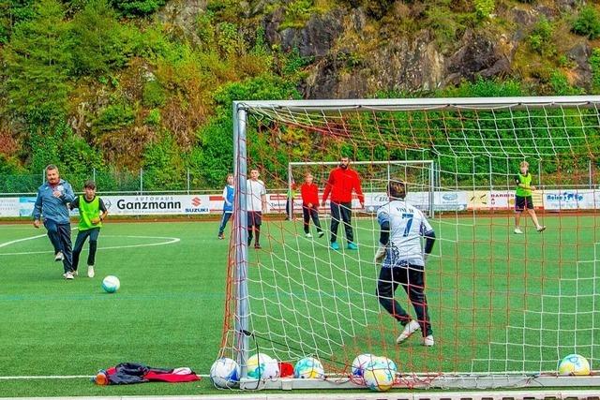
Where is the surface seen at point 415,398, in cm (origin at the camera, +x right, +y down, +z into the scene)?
(87, 149, 760)

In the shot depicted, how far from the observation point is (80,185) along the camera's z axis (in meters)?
42.2

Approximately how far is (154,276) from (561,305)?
6891 mm

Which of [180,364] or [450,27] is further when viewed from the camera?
[450,27]

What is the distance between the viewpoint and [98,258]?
2023 centimetres

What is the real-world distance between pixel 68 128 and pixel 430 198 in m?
21.3

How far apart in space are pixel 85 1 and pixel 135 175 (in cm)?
1358

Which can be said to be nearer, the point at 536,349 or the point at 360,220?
the point at 536,349

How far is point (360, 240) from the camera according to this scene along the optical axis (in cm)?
2489

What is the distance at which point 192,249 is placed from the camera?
22188 mm

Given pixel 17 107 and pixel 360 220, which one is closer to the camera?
pixel 360 220

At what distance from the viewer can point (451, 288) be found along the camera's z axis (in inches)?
575

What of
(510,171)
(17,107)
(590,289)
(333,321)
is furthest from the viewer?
(17,107)

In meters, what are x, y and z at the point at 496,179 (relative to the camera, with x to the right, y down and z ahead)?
(7.24, -0.76, 37.28)

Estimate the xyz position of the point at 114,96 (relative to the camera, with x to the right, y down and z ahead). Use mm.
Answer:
(-8589, -4827, 46906)

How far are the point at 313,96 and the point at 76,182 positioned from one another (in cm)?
1185

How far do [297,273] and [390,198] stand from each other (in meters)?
6.93

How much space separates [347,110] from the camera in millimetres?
8508

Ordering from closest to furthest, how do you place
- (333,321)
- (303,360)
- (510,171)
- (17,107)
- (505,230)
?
(303,360)
(333,321)
(505,230)
(510,171)
(17,107)

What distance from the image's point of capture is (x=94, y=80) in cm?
4800

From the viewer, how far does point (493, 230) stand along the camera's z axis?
26609 mm

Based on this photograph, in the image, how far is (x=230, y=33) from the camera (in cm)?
4891

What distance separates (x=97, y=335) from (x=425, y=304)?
350 centimetres
